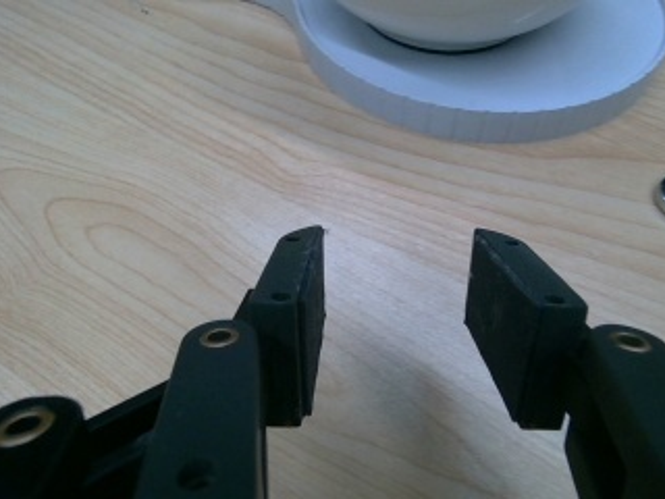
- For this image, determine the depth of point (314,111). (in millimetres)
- ~186 mm
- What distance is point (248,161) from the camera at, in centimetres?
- ~17.3 cm
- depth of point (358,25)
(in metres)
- ~0.194 m
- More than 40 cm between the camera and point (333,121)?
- no
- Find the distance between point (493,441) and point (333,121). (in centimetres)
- ~12.8 cm
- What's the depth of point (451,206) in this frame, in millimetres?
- ~156 mm
